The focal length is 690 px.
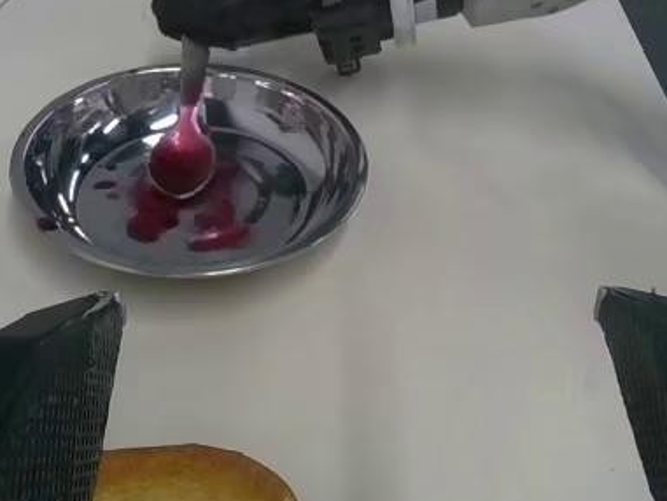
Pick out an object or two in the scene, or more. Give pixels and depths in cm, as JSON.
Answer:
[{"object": "spoon", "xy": [182, 141], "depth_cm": 28.3}]

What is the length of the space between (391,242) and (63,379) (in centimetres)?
21.5

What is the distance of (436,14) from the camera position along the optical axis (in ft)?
1.061

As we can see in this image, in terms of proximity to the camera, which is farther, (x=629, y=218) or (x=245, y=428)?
(x=629, y=218)

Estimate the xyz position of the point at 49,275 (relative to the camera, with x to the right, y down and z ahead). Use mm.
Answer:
(-105, 9, 253)

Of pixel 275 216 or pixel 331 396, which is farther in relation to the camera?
pixel 275 216

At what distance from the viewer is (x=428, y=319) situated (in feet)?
0.840

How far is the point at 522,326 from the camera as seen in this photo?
10.15 inches

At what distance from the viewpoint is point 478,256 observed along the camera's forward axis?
0.933 feet

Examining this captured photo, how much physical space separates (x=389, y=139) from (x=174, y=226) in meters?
0.119

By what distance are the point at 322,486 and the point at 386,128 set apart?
0.192 meters

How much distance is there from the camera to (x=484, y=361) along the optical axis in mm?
244

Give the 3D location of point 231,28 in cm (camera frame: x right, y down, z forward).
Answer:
(-4.7, -10.3, 32.0)

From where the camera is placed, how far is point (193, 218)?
28.0 centimetres

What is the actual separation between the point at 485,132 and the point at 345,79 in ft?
0.262

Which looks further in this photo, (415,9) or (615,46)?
(615,46)

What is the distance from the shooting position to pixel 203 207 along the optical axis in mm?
285

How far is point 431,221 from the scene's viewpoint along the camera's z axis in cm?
29.7
